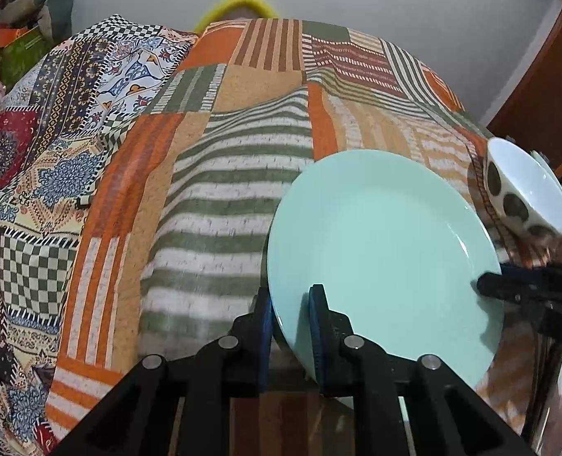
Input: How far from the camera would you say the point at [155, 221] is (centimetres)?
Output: Approximately 18.6 cm.
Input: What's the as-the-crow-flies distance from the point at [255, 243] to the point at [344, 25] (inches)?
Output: Approximately 56.4 in.
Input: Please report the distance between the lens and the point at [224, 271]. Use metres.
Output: Approximately 0.137 m.
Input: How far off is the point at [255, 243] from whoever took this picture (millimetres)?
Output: Approximately 144 mm.
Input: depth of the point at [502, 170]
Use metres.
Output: Approximately 0.164 m.
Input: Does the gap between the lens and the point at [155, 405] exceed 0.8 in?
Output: Yes.
